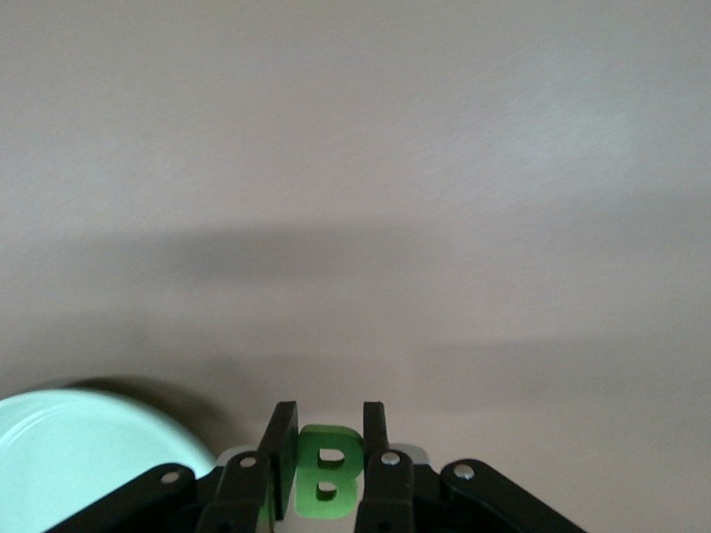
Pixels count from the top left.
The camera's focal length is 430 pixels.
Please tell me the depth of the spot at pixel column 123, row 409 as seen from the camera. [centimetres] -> 24.3 centimetres.
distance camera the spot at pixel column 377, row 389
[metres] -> 0.252 metres.
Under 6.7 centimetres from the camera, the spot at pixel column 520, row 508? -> No.
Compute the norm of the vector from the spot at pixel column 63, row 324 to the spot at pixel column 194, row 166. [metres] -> 0.128 metres.
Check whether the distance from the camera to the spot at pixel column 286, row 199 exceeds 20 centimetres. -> Yes.
